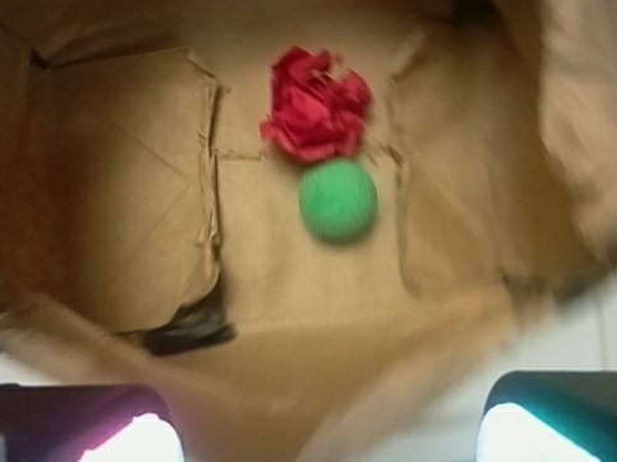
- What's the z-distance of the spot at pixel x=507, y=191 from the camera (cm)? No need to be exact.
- From the viewpoint of this photo, the spot at pixel x=507, y=191 is 23 cm away.
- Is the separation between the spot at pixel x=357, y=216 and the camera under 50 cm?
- yes
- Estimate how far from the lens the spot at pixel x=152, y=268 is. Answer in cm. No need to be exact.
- From where the picture was taken, the spot at pixel x=152, y=268 is about 22 cm away.
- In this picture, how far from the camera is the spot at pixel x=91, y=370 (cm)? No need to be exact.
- In camera coordinates, the spot at pixel x=91, y=370 has a depth of 11 cm.
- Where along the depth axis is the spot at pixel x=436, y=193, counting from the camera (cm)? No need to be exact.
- The camera sees the spot at pixel x=436, y=193 at a depth of 24 cm.
